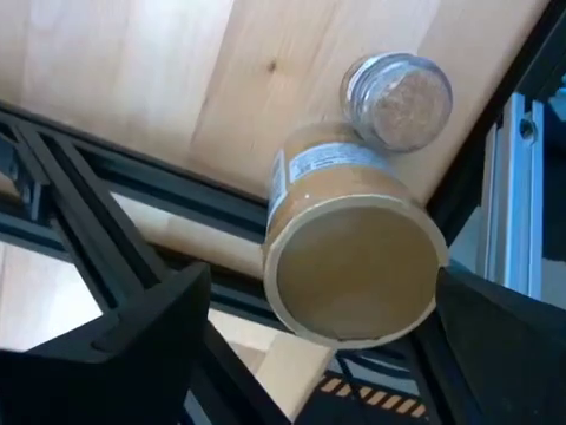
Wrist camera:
Could you tell me how far apart pixel (5, 143) and pixel (63, 32) really are? (in cm) No need to be exact. Write numbers in words.
Answer:
Seven centimetres
Could you tell me how far apart pixel (22, 105) and pixel (445, 17) really are? (in cm) No need to be exact. Write numbers in words.
Answer:
Twenty-three centimetres
Could you tell me how far apart pixel (331, 335) and pixel (21, 39) really are? (in cm) No need to be exact. Write numbers in words.
Answer:
Twenty-one centimetres
Ranking pixel (22, 105) and pixel (522, 324) by distance from the camera, which comes out farther?
Answer:
Pixel (22, 105)
depth of pixel (21, 39)
(in cm) No need to be exact. Write numbers in words.
Answer:
Twenty centimetres
Pixel (5, 143): more than 8 centimetres from the lens or not? True or false?
Answer:
True
what is distance of pixel (445, 17) to the camera
(in cm) No need to be exact. Write numbers in words.
Answer:
Nineteen centimetres
From the camera's point of view, is pixel (63, 32) or pixel (331, 335) farther away?
Answer:
Pixel (63, 32)
